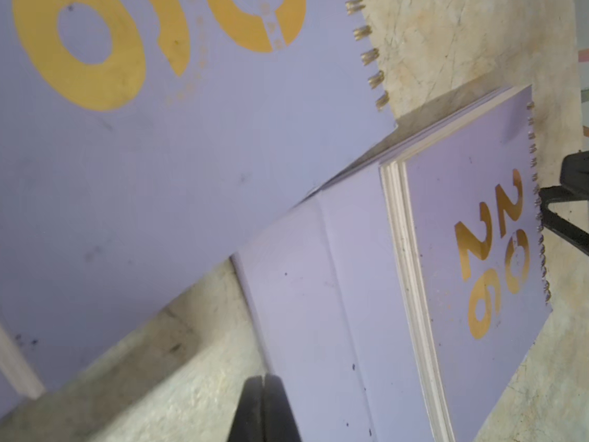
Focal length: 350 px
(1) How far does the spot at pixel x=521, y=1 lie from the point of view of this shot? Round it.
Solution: 24 cm
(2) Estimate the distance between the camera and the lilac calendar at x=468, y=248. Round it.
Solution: 18 cm
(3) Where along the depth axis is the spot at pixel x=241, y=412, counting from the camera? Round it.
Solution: 8 cm
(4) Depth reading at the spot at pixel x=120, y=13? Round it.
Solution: 7 cm
